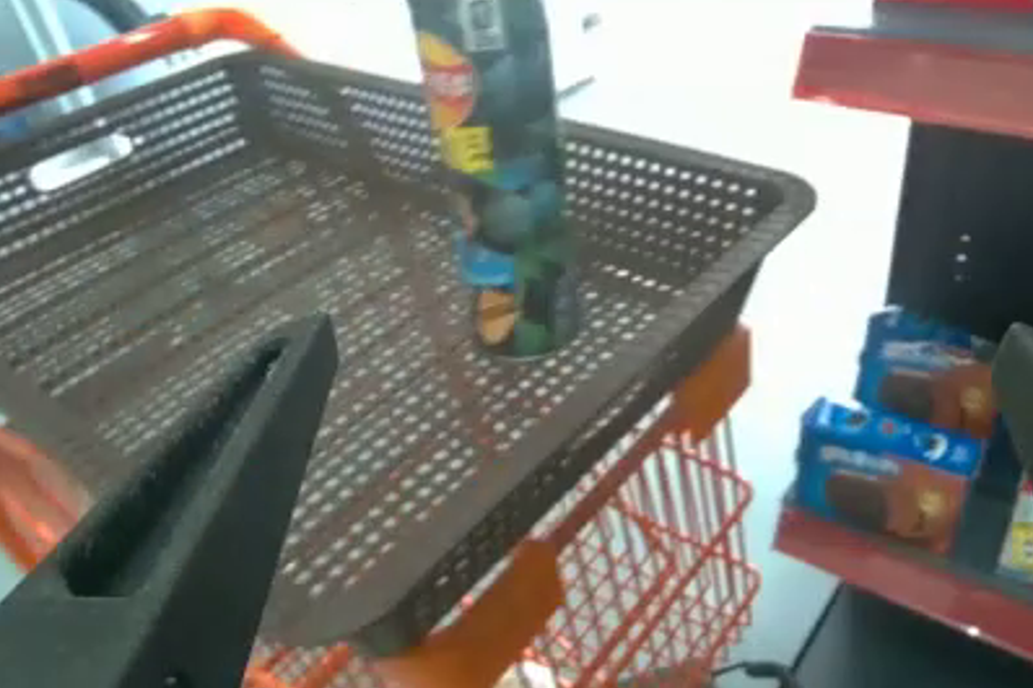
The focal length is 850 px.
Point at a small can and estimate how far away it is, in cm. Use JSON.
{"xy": [512, 258], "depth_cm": 46.1}
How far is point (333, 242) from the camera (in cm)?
58.9
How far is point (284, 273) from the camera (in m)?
0.57
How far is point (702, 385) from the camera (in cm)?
47.7
